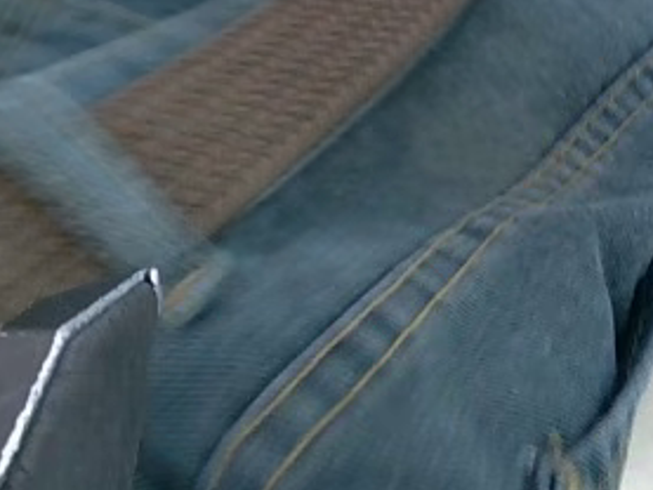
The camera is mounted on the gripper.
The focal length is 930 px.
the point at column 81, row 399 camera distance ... 7.8 cm
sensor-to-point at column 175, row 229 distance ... 16.0 cm
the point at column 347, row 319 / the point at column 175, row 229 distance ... 3.3 cm
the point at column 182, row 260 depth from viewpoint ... 15.6 cm
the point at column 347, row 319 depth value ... 15.8 cm
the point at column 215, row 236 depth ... 16.4 cm
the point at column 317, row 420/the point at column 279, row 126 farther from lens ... the point at column 279, row 126
